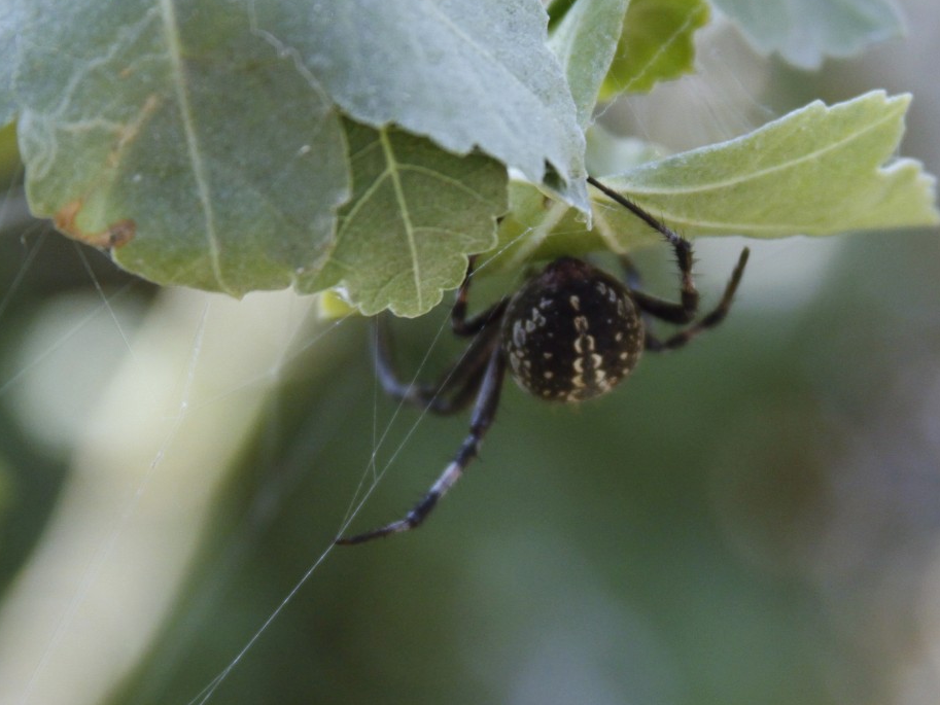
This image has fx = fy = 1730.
the large green leaf seen at (757, 183) camera depth ... 15.5 cm
